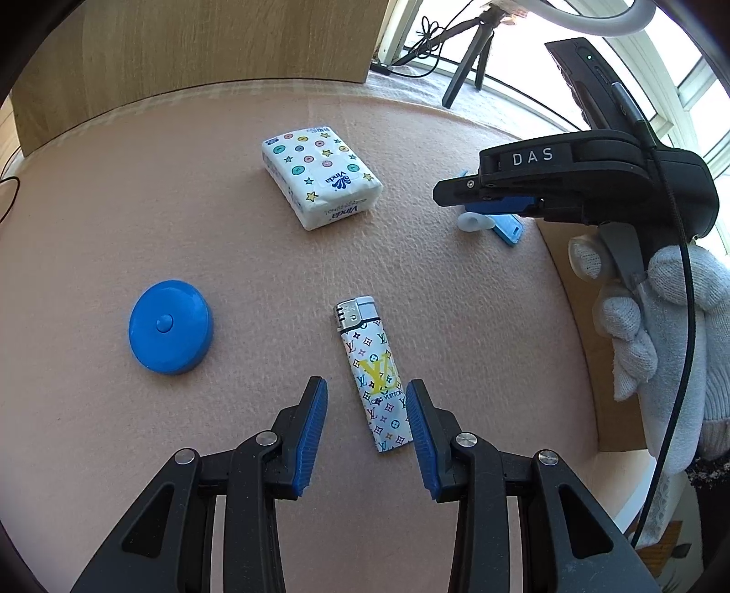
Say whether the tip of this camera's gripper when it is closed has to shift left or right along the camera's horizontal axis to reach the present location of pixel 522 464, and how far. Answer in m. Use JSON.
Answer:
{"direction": "right", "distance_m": 0.046}

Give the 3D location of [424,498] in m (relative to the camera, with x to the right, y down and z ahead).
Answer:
(0.032, 0.104, 0.129)

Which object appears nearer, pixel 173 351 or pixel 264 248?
pixel 173 351

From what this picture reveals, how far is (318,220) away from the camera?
0.516 feet

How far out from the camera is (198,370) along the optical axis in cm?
12.4

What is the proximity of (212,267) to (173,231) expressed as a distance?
0.142 ft

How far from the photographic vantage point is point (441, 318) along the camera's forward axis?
0.171m

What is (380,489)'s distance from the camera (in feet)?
0.415

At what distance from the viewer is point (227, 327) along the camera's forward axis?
136 millimetres

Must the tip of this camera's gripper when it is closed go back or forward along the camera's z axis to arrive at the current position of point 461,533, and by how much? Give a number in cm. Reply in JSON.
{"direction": "back", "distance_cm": 8.4}

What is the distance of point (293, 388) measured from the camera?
0.134 m

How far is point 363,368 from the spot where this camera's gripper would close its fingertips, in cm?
0.9

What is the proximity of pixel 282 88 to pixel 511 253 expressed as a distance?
0.292m

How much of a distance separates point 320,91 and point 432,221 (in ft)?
0.674

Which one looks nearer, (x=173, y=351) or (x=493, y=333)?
(x=173, y=351)

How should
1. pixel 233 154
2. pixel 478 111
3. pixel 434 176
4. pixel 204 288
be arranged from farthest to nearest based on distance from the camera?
pixel 478 111, pixel 434 176, pixel 233 154, pixel 204 288

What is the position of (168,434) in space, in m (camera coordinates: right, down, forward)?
(-0.102, 0.063, 0.107)

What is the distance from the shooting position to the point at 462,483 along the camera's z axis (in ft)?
0.202

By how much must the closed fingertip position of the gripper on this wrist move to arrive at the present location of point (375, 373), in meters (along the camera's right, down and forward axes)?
(0.005, -0.004, 0.007)

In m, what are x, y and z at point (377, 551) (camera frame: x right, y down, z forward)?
(0.006, 0.131, 0.112)

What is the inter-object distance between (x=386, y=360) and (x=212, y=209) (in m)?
0.145

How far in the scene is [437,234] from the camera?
194 mm

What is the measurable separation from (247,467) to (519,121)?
58.1 cm

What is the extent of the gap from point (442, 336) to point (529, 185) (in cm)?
10.1

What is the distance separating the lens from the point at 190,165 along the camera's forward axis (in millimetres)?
164

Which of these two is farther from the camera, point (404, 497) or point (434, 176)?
point (434, 176)

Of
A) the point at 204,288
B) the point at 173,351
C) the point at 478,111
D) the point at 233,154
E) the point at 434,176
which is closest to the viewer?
the point at 173,351
